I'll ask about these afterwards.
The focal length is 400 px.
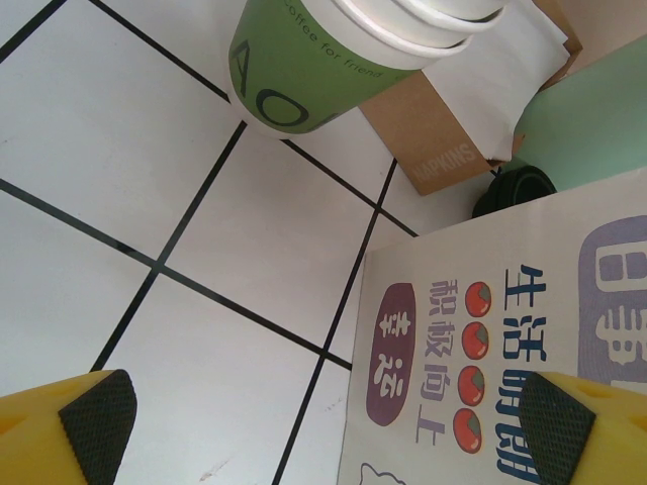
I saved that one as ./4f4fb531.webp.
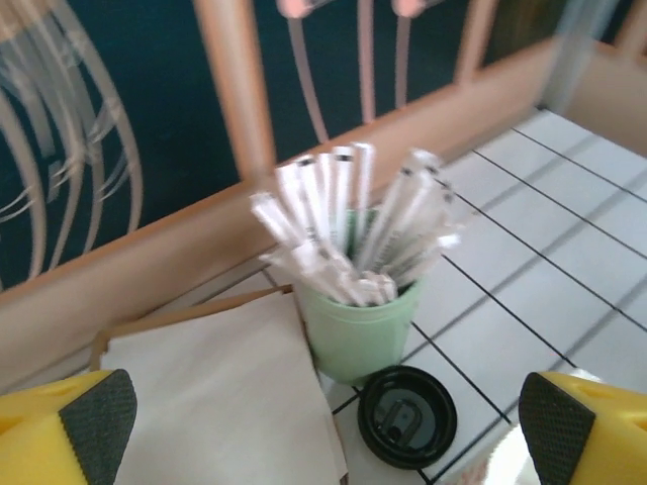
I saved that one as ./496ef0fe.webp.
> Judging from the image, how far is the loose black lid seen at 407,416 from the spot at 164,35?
approximately 39.6 cm
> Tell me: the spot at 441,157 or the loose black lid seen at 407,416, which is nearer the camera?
the loose black lid seen at 407,416
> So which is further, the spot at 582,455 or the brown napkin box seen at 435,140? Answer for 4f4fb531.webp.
the brown napkin box seen at 435,140
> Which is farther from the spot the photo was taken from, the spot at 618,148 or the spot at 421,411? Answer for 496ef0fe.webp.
the spot at 618,148
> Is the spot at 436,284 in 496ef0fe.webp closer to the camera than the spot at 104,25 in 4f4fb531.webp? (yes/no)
no
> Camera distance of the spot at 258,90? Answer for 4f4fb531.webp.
approximately 19.3 cm
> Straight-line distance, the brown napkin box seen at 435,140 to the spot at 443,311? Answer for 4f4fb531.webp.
approximately 11.8 cm
